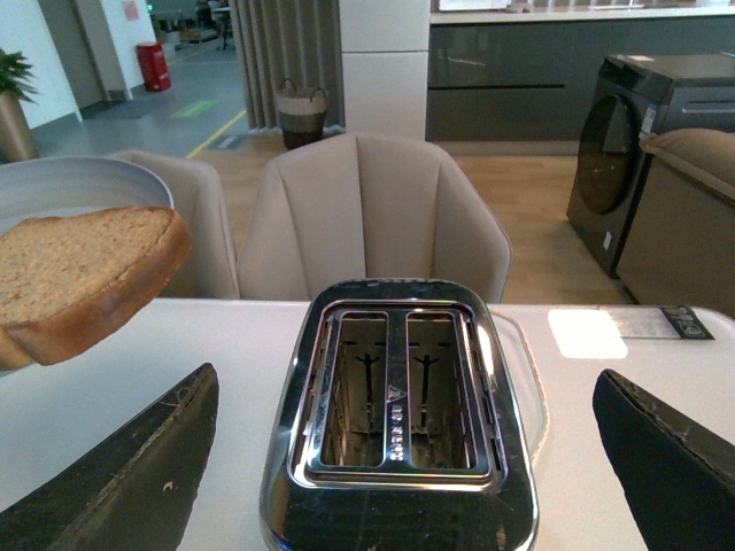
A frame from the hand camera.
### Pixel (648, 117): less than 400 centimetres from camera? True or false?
True.

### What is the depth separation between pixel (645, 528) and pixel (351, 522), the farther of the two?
Roughly 14.2 centimetres.

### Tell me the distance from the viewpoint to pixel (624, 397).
Roughly 8.9 centimetres.

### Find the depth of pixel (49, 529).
Roughly 5.8 centimetres.

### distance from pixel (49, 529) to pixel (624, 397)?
Roughly 9.7 centimetres.

